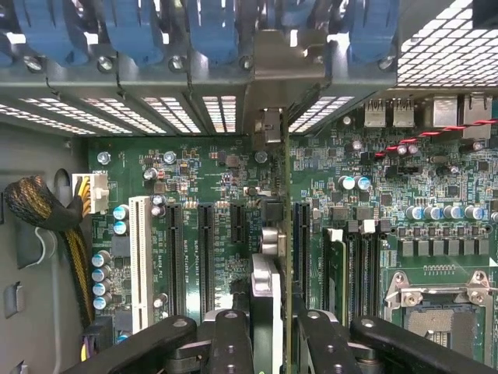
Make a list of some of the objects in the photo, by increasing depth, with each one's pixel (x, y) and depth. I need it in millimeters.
1. blue plastic clip: [50, 28]; 74 mm
2. blue plastic clip: [134, 31]; 75 mm
3. blue plastic clip: [371, 25]; 77 mm
4. blue plastic clip: [214, 34]; 77 mm
5. black cable bundle: [29, 199]; 128 mm
6. white power connector: [99, 192]; 178 mm
7. white PCI slot: [140, 207]; 185 mm
8. silver capacitor: [101, 258]; 192 mm
9. silver capacitor: [98, 275]; 192 mm
10. silver capacitor: [99, 288]; 192 mm
11. black PCIe slot: [237, 210]; 192 mm
12. silver capacitor: [101, 302]; 192 mm
13. black PCIe slot: [301, 210]; 195 mm
14. black PCIe slot: [205, 211]; 196 mm
15. silver capacitor: [432, 213]; 196 mm
16. silver capacitor: [162, 298]; 198 mm
17. black PCIe slot: [174, 248]; 198 mm
18. green motherboard: [410, 241]; 199 mm

